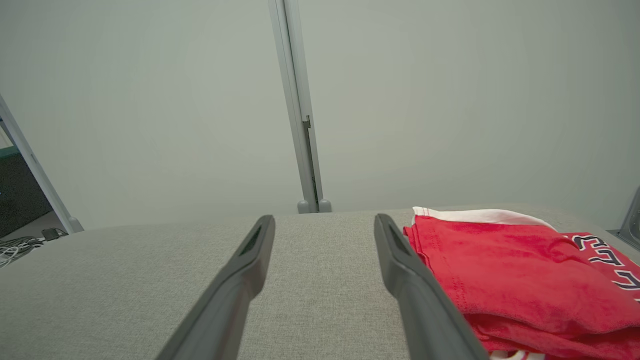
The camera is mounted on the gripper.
[INFO] point (368, 157) or point (170, 180) in front: Point (368, 157).
[INFO] Euclidean distance point (572, 280) to point (170, 180): 978 mm.
[INFO] far object point (393, 61) vs point (55, 83): Point (55, 83).
[INFO] point (368, 157) / point (225, 151) distance: 445 mm.
[INFO] point (225, 151)-point (572, 280) closer to camera: Point (572, 280).
[INFO] measured depth of point (212, 123): 740 mm.
